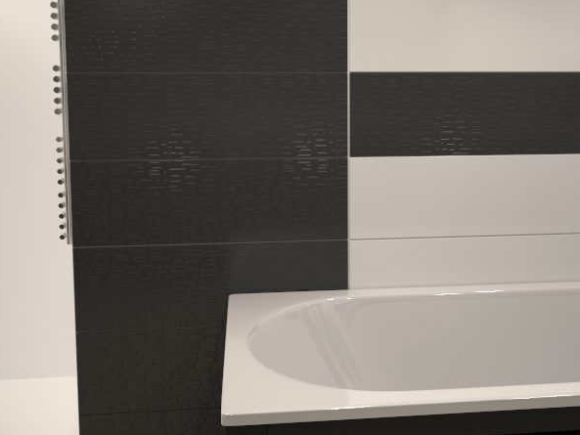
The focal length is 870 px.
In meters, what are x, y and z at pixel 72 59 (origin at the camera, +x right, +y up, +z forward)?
(-0.68, 0.50, 2.77)

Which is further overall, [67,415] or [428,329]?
[67,415]

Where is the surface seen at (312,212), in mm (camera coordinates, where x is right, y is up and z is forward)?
(76, 17, 2894)

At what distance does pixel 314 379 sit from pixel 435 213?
2.25ft

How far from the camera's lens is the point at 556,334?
114 inches

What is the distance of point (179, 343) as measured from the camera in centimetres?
295

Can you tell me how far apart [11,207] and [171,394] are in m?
1.50

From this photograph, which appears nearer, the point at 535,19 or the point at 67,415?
the point at 535,19

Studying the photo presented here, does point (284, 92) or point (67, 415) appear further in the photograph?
point (67, 415)

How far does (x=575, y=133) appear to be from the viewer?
2893mm

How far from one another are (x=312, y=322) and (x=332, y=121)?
2.14 feet

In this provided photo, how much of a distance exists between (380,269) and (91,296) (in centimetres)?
95

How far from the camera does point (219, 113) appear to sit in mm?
2823

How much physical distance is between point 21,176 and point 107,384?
4.65 feet

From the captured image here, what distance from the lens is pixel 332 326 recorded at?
283 centimetres

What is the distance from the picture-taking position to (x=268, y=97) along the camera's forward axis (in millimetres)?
2820

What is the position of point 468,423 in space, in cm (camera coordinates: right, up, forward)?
(41, -47, 199)

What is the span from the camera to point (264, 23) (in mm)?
2780

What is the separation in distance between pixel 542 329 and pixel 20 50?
2540 mm

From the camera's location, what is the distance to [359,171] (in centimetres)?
288

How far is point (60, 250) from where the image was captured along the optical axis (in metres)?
4.08
